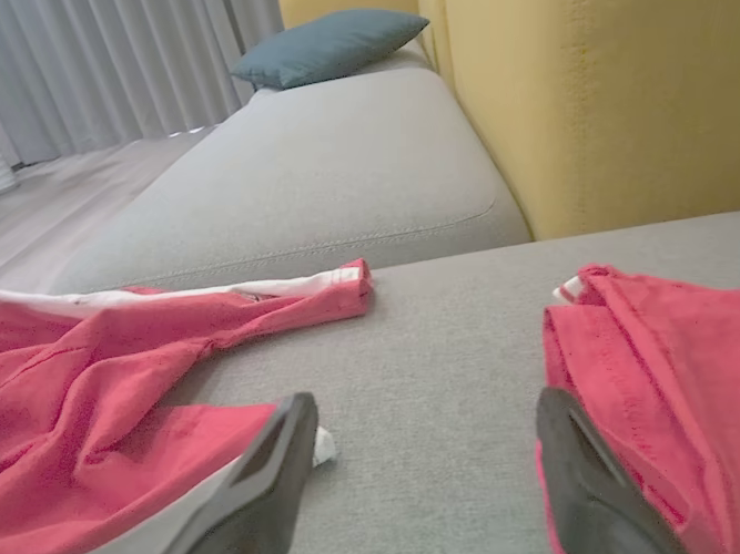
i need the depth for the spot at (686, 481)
around 13.6 centimetres
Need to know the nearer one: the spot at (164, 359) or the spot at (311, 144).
the spot at (164, 359)
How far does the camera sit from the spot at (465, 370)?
around 25.4 centimetres
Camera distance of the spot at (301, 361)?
around 29.3 centimetres
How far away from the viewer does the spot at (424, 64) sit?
around 170.2 centimetres
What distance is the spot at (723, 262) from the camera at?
around 30.7 centimetres
